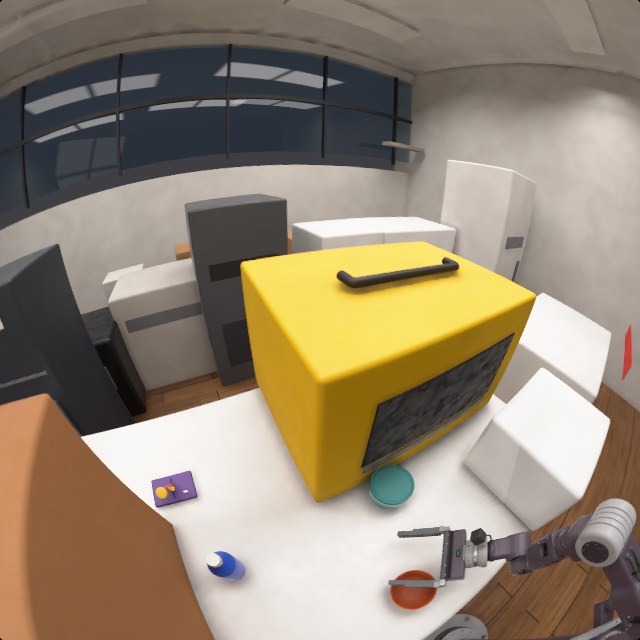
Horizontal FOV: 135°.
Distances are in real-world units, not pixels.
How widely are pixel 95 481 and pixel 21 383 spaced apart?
0.93m

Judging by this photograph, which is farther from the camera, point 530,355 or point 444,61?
point 444,61

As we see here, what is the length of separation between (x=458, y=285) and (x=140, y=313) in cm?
181.4

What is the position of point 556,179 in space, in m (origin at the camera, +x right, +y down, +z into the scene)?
(2.531, -1.504, 1.839)

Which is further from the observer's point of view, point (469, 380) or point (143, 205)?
point (143, 205)

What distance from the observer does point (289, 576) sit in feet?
1.35

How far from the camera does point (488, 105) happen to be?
2.14 metres

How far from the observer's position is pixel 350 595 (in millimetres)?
371

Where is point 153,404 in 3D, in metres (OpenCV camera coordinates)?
(-1.261, 0.640, 1.723)

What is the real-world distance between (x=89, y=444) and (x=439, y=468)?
114.1cm

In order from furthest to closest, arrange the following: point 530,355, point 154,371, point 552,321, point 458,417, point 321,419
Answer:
point 154,371
point 552,321
point 530,355
point 458,417
point 321,419

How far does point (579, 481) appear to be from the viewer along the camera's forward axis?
339mm

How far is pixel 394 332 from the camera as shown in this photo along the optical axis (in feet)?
1.45

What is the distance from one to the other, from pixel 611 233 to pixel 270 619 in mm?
3536

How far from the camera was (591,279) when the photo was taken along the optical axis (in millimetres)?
1804

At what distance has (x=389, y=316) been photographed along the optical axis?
1.597 feet

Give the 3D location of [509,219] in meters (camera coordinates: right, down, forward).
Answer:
(1.641, -0.870, 1.842)

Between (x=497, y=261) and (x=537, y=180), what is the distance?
133.1 cm

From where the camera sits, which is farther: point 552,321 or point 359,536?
point 552,321

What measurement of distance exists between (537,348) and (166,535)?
1689 mm

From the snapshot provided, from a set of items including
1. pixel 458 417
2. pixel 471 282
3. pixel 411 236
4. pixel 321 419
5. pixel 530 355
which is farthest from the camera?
pixel 411 236

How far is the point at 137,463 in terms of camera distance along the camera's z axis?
61.7 centimetres

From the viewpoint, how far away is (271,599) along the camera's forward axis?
1.172 ft
